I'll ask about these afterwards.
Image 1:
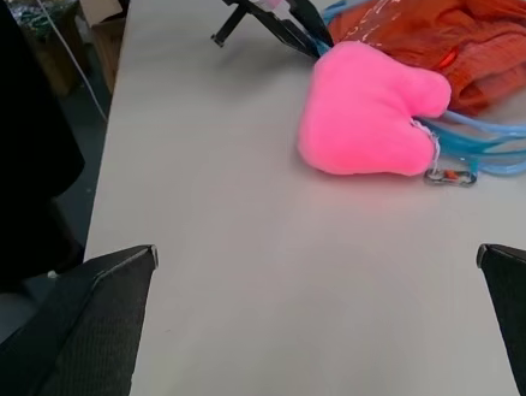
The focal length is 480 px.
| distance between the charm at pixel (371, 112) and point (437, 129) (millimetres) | 54 |
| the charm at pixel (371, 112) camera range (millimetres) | 297 |
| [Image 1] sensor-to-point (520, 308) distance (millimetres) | 84 |
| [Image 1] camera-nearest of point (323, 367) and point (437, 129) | point (323, 367) |
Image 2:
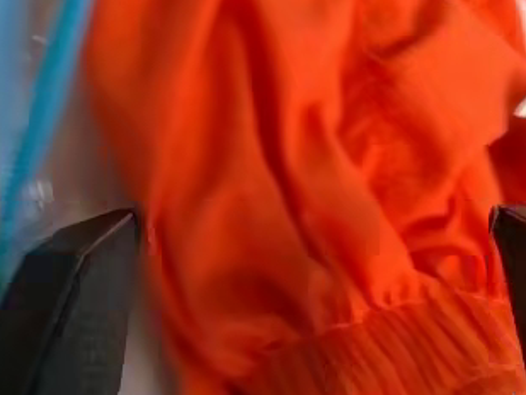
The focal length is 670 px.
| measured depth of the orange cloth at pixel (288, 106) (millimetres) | 114 |
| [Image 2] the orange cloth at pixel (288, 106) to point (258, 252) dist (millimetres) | 25 |
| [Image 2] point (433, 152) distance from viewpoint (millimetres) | 132 |
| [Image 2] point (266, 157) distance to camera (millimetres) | 114 |
